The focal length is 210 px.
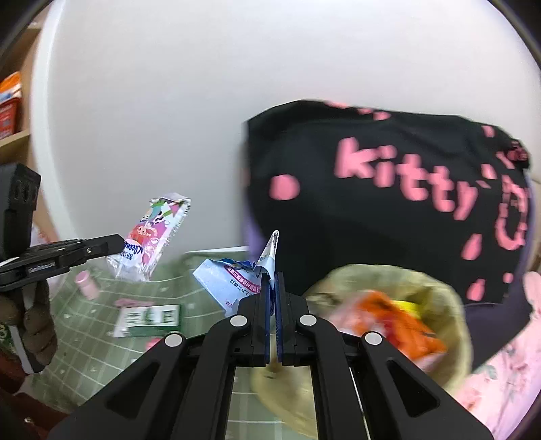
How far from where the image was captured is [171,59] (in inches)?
10.21

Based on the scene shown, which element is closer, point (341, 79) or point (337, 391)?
point (337, 391)

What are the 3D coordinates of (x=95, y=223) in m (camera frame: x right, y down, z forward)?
(-0.465, -0.011, 0.416)

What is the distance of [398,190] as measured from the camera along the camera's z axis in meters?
0.27

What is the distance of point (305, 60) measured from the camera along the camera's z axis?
0.909 feet

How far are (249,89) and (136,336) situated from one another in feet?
1.72

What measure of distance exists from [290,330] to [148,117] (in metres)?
0.42

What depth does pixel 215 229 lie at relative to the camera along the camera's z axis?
0.44 m

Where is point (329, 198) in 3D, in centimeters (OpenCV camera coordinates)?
(8.5, -4.2, 28.8)

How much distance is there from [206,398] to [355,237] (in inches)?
11.19

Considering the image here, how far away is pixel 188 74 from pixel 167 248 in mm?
382

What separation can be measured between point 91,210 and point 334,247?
0.57 metres

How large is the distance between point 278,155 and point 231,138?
0.344 ft

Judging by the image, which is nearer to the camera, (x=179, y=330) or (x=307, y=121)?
(x=307, y=121)

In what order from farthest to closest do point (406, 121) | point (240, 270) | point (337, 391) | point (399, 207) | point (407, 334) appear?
1. point (406, 121)
2. point (399, 207)
3. point (407, 334)
4. point (240, 270)
5. point (337, 391)

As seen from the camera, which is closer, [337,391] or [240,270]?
[337,391]

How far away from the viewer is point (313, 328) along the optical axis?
0.07 metres

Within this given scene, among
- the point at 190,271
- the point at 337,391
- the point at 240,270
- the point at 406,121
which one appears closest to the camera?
the point at 337,391

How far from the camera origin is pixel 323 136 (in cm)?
29.5

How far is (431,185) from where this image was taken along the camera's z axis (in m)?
0.26

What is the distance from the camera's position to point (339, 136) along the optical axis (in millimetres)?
290

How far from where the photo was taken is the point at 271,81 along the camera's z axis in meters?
0.30

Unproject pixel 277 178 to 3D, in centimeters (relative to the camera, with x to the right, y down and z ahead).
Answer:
(1.1, -7.2, 30.2)
